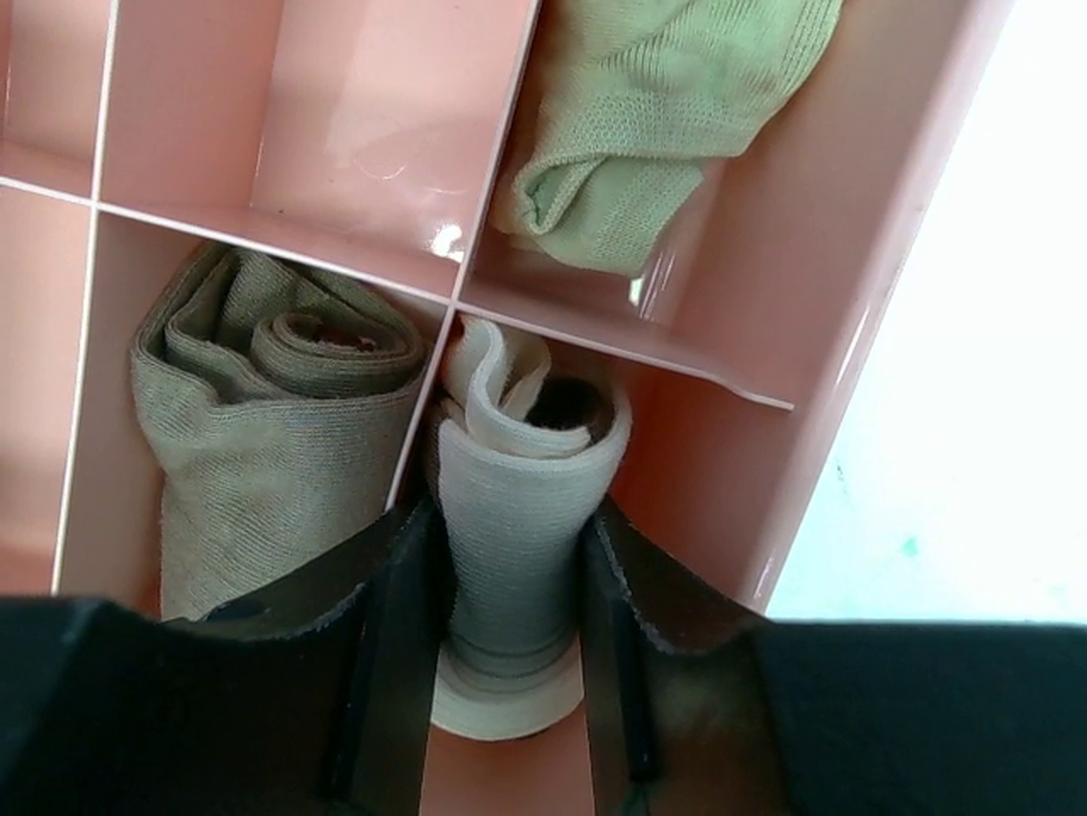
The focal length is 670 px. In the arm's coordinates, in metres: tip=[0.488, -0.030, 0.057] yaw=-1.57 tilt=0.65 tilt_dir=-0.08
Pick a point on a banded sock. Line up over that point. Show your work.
Banded sock: pixel (518, 510)
Where the gripper would land: (514, 491)
Offset right in the image ≈ 0.001 m
Offset up in the image ≈ 0.008 m, after correcting for the viewing angle (in raw pixels, the point is below the landing spot)
Image right, in the arm's axes = (cos(yaw), sin(yaw)) = (cos(-1.57), sin(-1.57)) = (0.001, -1.000)
Image up, in the arm's axes = (-sin(yaw), cos(yaw)) = (1.000, 0.001)
Move = offset right × image right + offset up × image up = 0.001 × (0.001, -1.000) + 0.008 × (1.000, 0.001) = (0.008, -0.001) m
New position = tip + move = (0.488, -0.030) + (0.008, -0.001) = (0.496, -0.031) m
Distance to move = √(0.008² + (-0.001)²) = 0.008 m
Lined up before moving (within 0.02 m)? 0.008 < 0.02, so yes
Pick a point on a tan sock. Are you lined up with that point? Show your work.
Tan sock: pixel (255, 442)
Where the gripper would land: (514, 491)
Offset right in the image ≈ -0.049 m
Offset up in the image ≈ 0.017 m
Image right, in the arm's axes = (cos(yaw), sin(yaw)) = (cos(-1.57), sin(-1.57)) = (0.001, -1.000)
Image up, in the arm's axes = (-sin(yaw), cos(yaw)) = (1.000, 0.001)
Move = offset right × image right + offset up × image up = -0.049 × (0.001, -1.000) + 0.017 × (1.000, 0.001) = (0.017, 0.049) m
New position = tip + move = (0.488, -0.030) + (0.017, 0.049) = (0.505, 0.019) m
Distance to move = √(0.017² + 0.049²) = 0.052 m
Lined up (within 0.02 m)? 0.052 ≥ 0.02, so no
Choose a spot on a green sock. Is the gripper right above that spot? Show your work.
Green sock: pixel (654, 119)
Where the gripper would land: (514, 491)
Offset right in the image ≈ 0.029 m
Offset up in the image ≈ 0.079 m
Image right, in the arm's axes = (cos(yaw), sin(yaw)) = (cos(-1.57), sin(-1.57)) = (0.001, -1.000)
Image up, in the arm's axes = (-sin(yaw), cos(yaw)) = (1.000, 0.001)
Move = offset right × image right + offset up × image up = 0.029 × (0.001, -1.000) + 0.079 × (1.000, 0.001) = (0.079, -0.029) m
New position = tip + move = (0.488, -0.030) + (0.079, -0.029) = (0.567, -0.059) m
Distance to move = √(0.079² + (-0.029)²) = 0.084 m
Lined up (within 0.02 m)? 0.084 ≥ 0.02, so no
